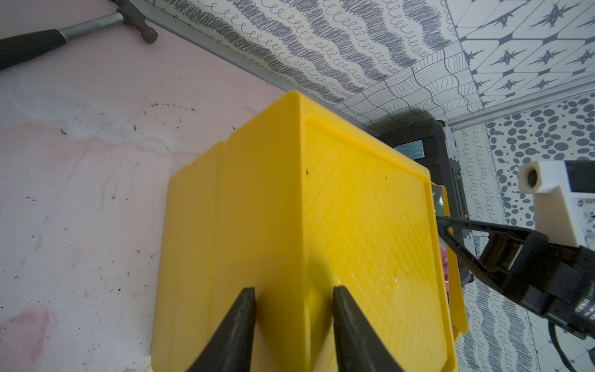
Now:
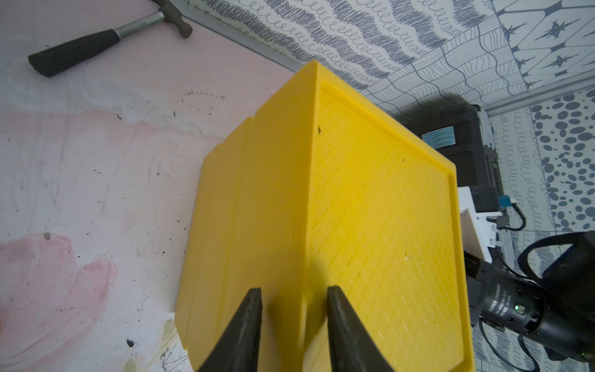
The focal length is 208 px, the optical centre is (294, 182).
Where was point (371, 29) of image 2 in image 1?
[347, 46]
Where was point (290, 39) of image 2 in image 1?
[266, 50]
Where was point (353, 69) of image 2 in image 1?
[330, 83]
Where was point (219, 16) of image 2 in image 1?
[189, 22]
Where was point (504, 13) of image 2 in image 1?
[465, 39]
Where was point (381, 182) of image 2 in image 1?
[367, 218]
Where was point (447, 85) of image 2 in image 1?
[416, 101]
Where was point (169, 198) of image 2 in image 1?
[127, 225]
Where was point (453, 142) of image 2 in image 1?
[422, 155]
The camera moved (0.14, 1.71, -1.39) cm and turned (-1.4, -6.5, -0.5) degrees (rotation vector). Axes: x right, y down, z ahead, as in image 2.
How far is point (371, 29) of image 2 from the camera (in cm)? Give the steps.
Same point in image 1: (347, 46)
Lens distortion: small, but non-square pixels can throw off triangulation
Depth by eye ≈ 34.4 cm
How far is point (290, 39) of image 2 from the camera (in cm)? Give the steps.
Same point in image 1: (266, 50)
Lens distortion: small, but non-square pixels can throw off triangulation
Depth by eye ≈ 36.4 cm
